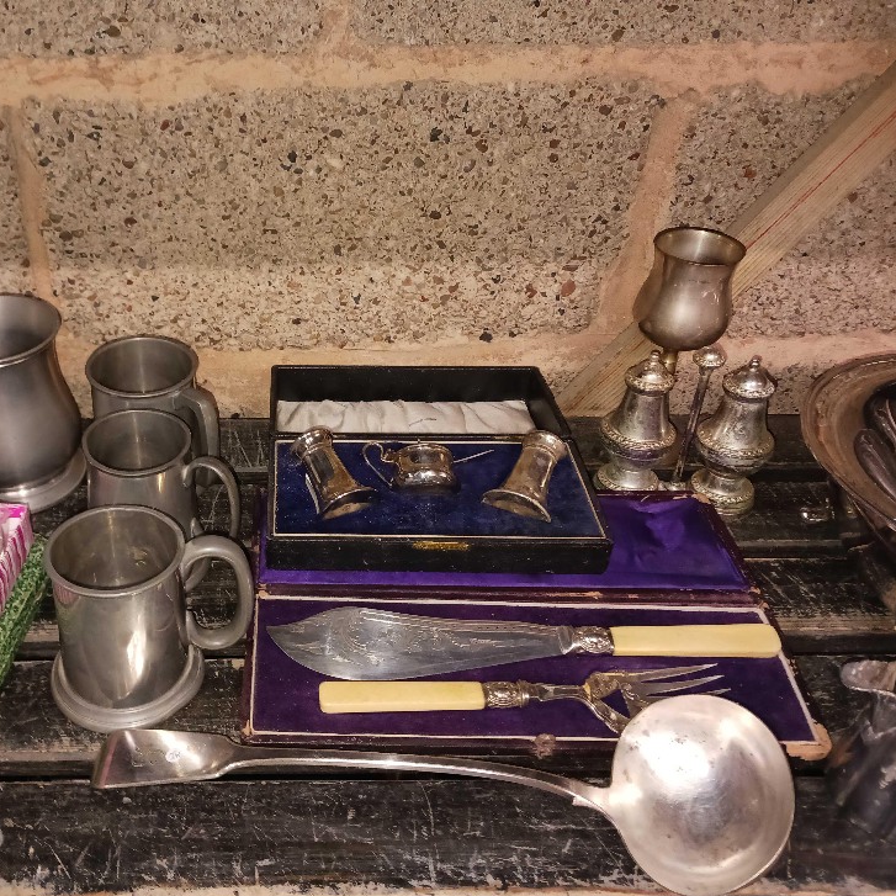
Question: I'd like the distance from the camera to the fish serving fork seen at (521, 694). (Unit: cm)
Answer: I'd say 76.6 centimetres.

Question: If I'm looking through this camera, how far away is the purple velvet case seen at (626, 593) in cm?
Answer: Somewhere near 83.3 centimetres.

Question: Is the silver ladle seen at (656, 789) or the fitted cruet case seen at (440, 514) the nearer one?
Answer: The silver ladle is nearer the lens.

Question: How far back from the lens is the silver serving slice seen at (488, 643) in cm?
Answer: That's 79.6 centimetres.

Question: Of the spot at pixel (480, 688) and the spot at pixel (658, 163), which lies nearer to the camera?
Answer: The spot at pixel (480, 688), I think.

